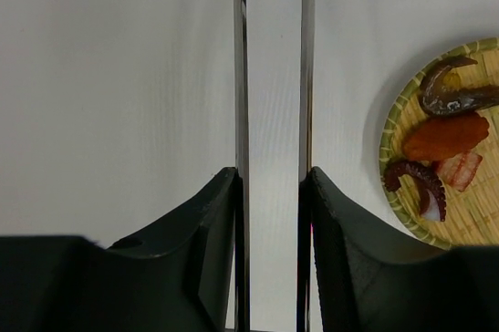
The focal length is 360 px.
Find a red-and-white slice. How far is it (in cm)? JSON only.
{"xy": [456, 171], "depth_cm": 28.2}
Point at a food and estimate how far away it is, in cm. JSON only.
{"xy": [441, 138], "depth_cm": 26.6}
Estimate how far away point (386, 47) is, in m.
0.286
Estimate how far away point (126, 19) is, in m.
0.289
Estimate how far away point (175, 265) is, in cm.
6.2
